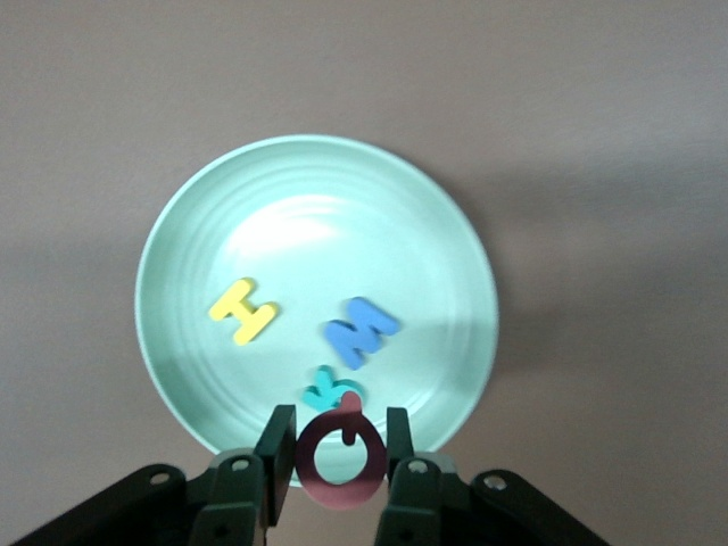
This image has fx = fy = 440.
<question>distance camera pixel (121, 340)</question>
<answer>0.28 m</answer>
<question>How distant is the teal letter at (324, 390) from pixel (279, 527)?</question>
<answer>0.11 m</answer>
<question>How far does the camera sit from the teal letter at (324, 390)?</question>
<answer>0.26 m</answer>
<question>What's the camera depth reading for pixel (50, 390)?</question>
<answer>0.29 m</answer>
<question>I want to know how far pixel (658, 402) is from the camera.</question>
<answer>0.26 m</answer>
